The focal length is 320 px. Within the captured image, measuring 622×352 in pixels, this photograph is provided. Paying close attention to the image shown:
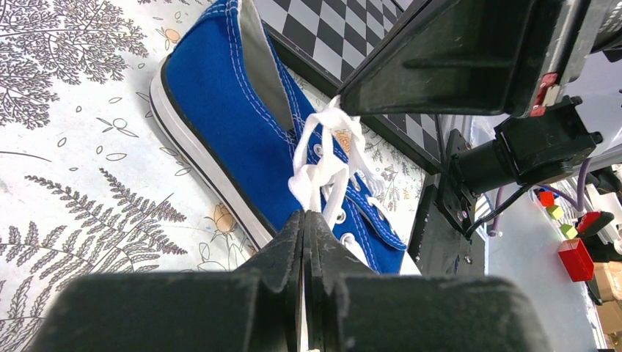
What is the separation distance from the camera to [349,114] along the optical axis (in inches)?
6.02

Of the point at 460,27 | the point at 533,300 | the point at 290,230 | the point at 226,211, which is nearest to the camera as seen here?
the point at 290,230

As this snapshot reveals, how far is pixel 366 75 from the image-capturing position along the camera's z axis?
0.15m

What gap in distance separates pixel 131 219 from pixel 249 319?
6.10 inches

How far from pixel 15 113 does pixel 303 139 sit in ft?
0.44

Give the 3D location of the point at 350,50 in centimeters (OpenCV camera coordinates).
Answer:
(4.2, -14.2, 34.7)

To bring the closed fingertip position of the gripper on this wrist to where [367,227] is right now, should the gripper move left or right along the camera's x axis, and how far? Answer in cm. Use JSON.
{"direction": "right", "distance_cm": 3.9}

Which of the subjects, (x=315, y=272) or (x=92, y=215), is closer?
(x=315, y=272)

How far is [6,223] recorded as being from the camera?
0.423 feet

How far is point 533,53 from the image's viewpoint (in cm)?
13.7

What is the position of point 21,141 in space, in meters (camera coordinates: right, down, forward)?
(-0.133, -0.017, 0.142)

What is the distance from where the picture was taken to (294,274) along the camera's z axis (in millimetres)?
76

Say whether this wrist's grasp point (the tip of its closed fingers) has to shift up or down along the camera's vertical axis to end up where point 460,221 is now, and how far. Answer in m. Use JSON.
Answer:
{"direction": "down", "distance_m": 0.033}

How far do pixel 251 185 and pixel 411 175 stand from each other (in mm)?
251

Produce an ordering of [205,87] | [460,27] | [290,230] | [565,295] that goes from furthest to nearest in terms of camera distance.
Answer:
1. [565,295]
2. [205,87]
3. [460,27]
4. [290,230]

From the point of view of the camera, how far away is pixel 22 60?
155 millimetres

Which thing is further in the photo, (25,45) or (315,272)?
(25,45)

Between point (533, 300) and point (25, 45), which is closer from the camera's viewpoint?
point (25, 45)

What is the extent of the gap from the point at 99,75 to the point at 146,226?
0.09m

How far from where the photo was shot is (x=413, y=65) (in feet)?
0.47

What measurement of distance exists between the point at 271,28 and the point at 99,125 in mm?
161

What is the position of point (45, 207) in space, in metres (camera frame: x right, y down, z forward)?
(-0.119, 0.013, 0.139)

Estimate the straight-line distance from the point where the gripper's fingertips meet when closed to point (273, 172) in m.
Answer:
0.04

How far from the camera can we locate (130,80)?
18.9cm

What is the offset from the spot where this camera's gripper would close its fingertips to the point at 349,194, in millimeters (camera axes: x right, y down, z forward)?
(25, -9, 46)

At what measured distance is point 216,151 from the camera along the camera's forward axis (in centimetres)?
17.6

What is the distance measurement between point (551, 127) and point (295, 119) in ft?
1.03
